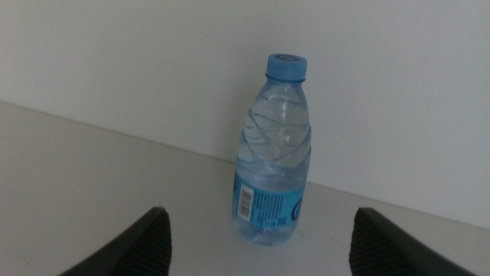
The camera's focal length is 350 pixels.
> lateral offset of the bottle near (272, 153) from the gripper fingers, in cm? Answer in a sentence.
The side-to-side move that centers the gripper on the bottle near (272, 153) is 1.8 cm to the right.
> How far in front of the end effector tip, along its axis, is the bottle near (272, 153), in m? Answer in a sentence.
The bottle near (272, 153) lies ahead of the gripper tips, along the gripper axis, by 0.170 m.
